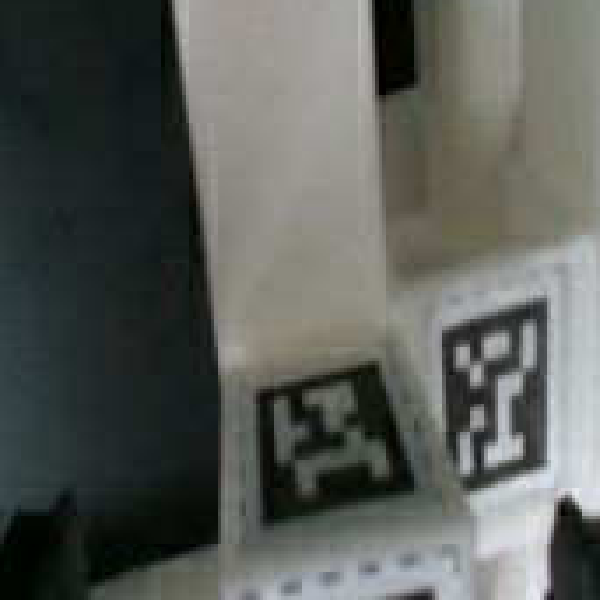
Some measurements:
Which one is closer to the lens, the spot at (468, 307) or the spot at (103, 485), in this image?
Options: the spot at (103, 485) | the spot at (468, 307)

the spot at (468, 307)

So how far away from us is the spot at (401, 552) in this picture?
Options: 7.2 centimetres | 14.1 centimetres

7.2 centimetres

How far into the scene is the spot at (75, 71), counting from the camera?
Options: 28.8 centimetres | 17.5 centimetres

17.5 centimetres

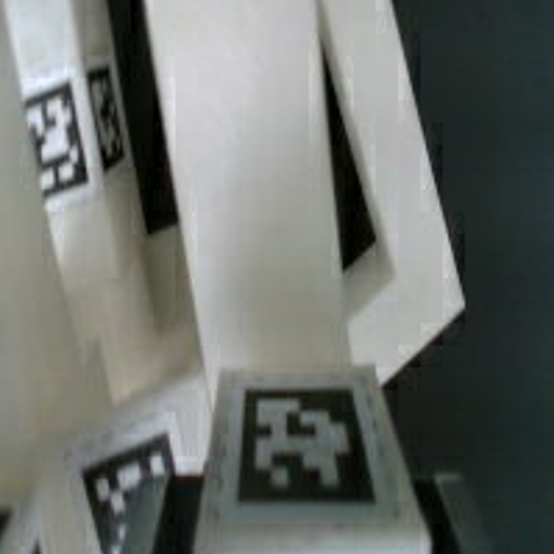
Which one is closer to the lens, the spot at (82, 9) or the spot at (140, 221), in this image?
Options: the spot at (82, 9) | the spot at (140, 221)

the spot at (82, 9)

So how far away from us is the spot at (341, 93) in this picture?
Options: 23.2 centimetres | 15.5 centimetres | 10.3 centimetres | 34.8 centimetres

15.5 centimetres

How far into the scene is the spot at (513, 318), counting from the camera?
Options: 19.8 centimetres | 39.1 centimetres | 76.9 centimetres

19.8 centimetres

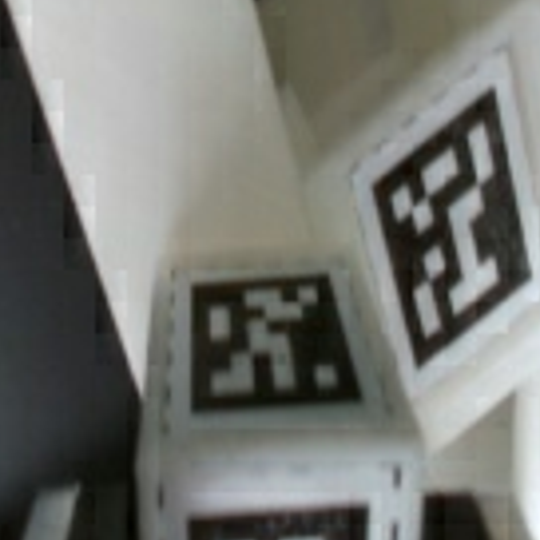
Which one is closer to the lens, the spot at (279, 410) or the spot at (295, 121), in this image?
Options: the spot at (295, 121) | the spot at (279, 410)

the spot at (279, 410)

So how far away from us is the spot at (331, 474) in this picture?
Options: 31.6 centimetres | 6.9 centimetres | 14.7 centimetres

6.9 centimetres

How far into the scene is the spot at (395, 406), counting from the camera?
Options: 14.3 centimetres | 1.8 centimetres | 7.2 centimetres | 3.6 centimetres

7.2 centimetres

